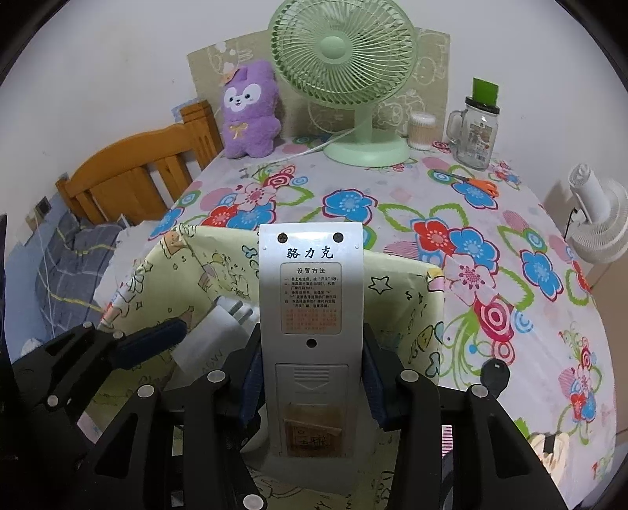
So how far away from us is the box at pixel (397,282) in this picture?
In camera coordinates, the box at pixel (397,282) has a depth of 0.131m.
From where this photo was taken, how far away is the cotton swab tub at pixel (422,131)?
Measured from the camera, the cotton swab tub at pixel (422,131) is 0.400m away.
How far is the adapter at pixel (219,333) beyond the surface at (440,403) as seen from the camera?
The difference in camera distance, the adapter at pixel (219,333) minus the surface at (440,403), is 0.097m.
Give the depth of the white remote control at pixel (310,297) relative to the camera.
The camera depth at the white remote control at pixel (310,297) is 0.097m.
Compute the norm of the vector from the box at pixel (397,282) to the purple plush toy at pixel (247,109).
The distance separating the box at pixel (397,282) and the purple plush toy at pixel (247,109) is roughly 0.453m.
